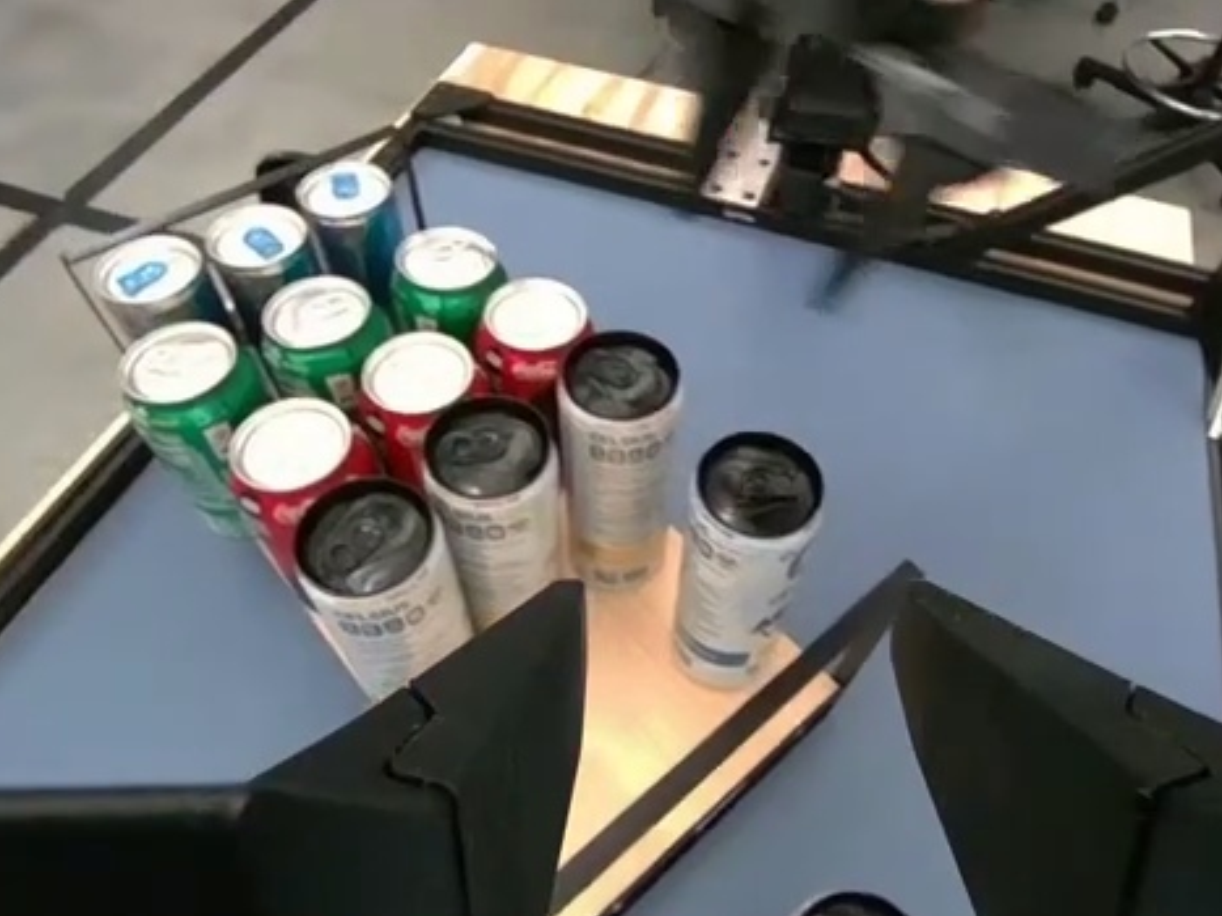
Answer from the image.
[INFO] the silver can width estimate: 2 inches
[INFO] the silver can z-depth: 14 inches
